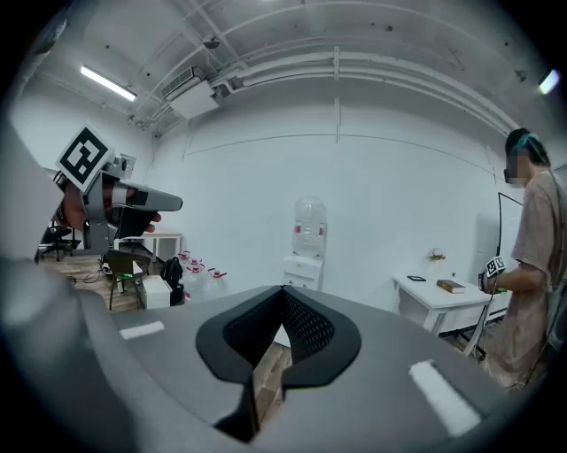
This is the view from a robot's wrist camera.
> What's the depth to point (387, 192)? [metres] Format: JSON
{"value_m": 1.043}
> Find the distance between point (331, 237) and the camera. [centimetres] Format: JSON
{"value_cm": 117.5}
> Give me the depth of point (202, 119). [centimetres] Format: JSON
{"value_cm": 197.8}
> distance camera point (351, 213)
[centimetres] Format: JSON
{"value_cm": 113.8}
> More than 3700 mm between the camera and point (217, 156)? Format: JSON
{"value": false}
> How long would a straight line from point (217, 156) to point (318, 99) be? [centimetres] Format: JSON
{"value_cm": 155.9}
